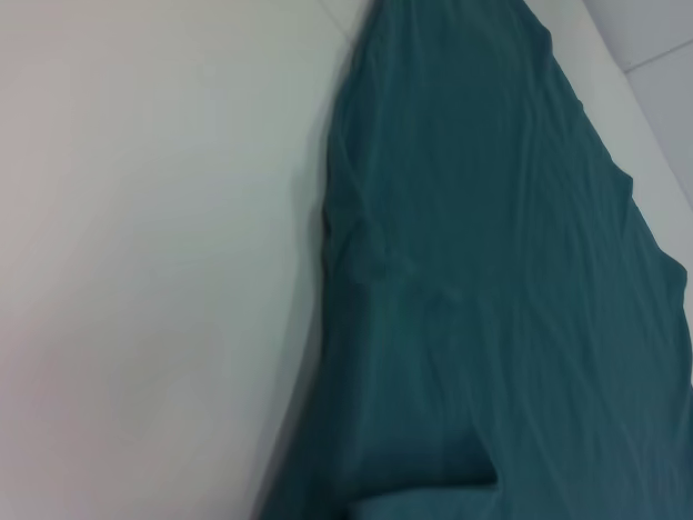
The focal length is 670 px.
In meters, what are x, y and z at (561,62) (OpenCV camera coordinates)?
(0.206, -0.189, 0.658)

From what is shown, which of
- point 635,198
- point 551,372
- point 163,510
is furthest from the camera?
point 635,198

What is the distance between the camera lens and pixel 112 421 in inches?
6.71

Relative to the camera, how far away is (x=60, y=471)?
15.7cm

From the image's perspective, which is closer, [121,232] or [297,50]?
[121,232]

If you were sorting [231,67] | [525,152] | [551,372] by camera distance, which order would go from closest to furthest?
[231,67], [551,372], [525,152]

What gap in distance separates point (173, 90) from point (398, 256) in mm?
117

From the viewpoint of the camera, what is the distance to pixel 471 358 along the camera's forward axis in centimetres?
32.1

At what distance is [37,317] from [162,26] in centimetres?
11.2

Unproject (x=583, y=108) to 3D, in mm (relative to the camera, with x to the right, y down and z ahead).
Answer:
(226, -145, 655)

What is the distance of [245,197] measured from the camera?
0.234m

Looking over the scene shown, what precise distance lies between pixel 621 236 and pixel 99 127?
54.4cm

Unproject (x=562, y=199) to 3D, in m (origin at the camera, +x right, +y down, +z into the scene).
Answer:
(0.165, -0.046, 0.522)

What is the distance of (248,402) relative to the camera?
0.207 m

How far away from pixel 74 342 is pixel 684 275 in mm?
722

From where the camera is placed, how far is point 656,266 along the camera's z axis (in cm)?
69.9

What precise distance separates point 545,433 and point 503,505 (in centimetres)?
7.1

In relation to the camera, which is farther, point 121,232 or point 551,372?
point 551,372

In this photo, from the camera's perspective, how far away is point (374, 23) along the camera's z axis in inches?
13.77

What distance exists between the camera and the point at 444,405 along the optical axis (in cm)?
28.6

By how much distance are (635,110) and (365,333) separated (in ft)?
2.642

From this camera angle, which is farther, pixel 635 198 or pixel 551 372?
pixel 635 198

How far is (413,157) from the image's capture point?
337 millimetres
